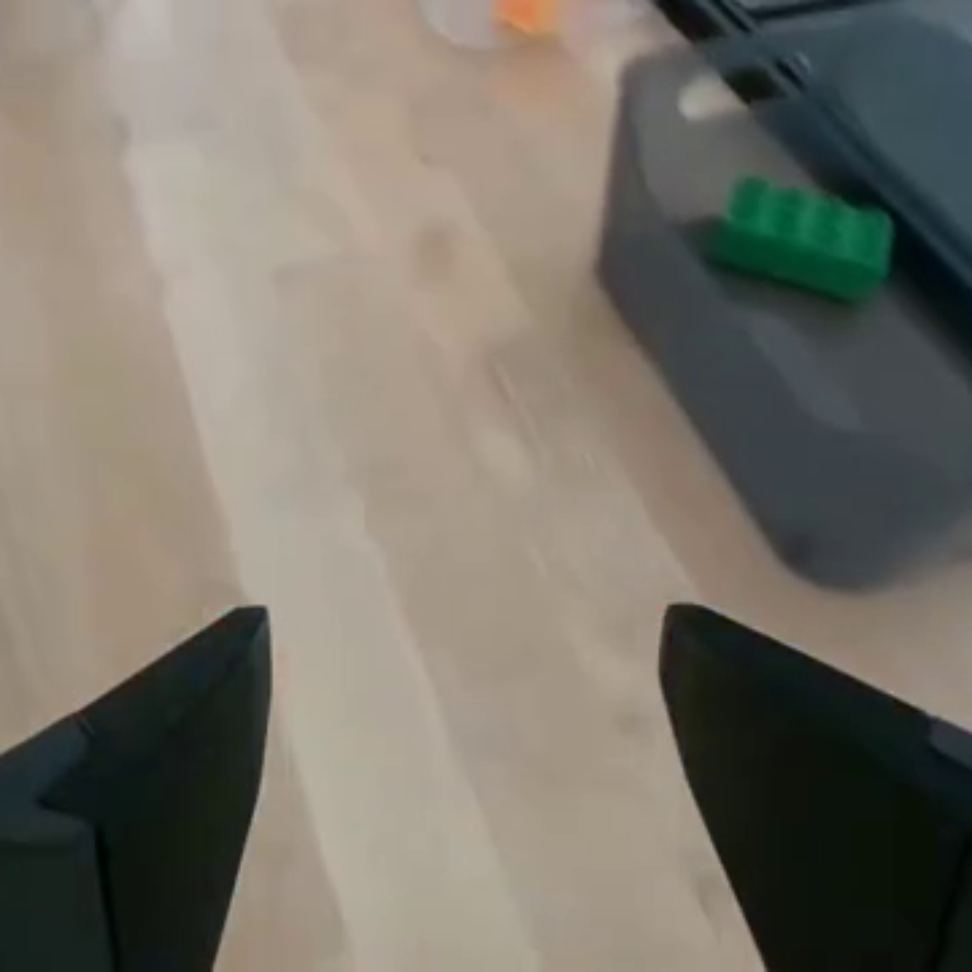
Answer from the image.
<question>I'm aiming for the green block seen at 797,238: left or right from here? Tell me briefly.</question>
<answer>Right, as far as I can tell.</answer>
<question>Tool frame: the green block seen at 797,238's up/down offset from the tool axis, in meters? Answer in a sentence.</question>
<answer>Jog 0.029 meters up.</answer>
